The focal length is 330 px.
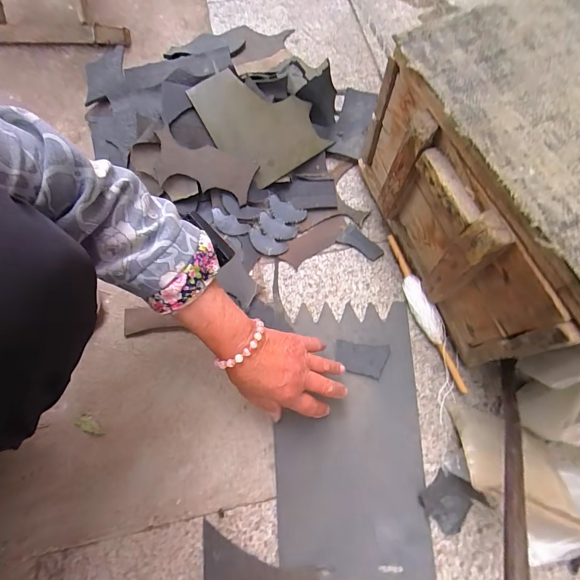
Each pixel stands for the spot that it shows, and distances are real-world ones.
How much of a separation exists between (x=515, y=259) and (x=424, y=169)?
0.417 ft

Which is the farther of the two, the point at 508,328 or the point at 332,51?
the point at 332,51

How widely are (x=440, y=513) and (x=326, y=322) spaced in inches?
10.30

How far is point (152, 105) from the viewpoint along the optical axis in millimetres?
513

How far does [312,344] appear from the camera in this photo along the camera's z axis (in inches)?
16.17

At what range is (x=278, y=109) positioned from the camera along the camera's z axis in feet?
1.77

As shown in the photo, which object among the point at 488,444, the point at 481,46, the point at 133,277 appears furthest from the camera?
the point at 488,444

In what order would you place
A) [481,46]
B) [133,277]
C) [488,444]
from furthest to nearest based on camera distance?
[488,444]
[481,46]
[133,277]

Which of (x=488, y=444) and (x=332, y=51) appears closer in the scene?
(x=488, y=444)

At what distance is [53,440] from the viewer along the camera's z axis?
16.27 inches

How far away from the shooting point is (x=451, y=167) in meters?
0.35

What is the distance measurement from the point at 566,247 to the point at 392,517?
13.87 inches

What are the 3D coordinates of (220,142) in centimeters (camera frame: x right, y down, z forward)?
(-11.1, -23.5, 51.5)

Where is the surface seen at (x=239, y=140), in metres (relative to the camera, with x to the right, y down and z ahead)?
(-0.081, -0.239, 0.519)

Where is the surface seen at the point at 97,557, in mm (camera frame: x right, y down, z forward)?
(-216, 297, 382)

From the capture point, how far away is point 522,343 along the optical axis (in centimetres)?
33.9

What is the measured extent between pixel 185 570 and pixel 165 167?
52.4 cm

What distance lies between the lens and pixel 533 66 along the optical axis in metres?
0.33

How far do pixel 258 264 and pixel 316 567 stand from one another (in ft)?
1.25

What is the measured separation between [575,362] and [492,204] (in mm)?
212

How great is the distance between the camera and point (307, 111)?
0.55 meters

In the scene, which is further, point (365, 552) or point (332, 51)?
point (332, 51)

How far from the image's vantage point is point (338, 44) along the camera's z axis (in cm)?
69.1
